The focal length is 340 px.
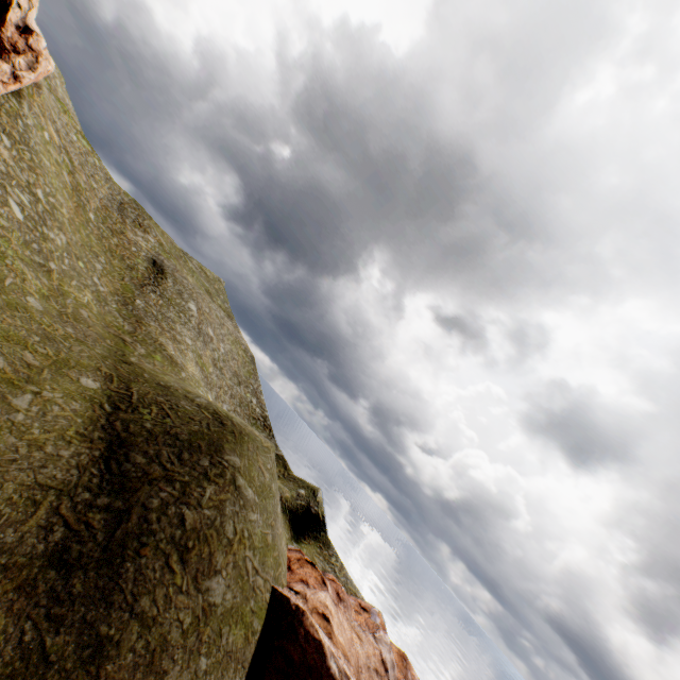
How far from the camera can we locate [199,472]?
810 inches

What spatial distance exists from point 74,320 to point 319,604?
27.0 meters

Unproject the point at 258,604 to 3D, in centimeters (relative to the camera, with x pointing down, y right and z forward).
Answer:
(1573, -484, 2025)

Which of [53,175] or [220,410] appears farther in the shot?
[53,175]

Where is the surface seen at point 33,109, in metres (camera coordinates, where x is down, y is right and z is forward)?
(-21.97, -29.27, 32.47)

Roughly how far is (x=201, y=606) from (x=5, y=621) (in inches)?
299

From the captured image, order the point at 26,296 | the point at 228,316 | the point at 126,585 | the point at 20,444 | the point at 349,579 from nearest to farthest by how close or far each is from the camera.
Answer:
the point at 126,585, the point at 20,444, the point at 26,296, the point at 349,579, the point at 228,316

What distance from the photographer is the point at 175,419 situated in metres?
22.7

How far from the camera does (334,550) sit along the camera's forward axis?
3991cm

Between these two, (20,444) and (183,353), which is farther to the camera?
(183,353)

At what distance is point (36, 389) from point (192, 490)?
10004 mm

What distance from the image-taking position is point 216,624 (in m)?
17.0

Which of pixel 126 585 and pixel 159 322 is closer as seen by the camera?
pixel 126 585

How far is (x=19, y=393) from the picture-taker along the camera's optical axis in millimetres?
17484

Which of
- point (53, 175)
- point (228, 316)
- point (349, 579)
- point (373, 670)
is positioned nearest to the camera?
point (373, 670)

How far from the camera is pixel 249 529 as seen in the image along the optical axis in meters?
21.3

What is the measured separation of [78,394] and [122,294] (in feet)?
61.4

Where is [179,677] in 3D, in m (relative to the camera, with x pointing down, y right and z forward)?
(14.70, -7.02, 14.82)

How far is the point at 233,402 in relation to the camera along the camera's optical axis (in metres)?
49.3

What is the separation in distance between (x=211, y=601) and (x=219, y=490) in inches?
212

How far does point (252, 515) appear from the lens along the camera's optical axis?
72.1 ft

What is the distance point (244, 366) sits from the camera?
59625 mm

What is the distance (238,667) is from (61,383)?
18.3 metres
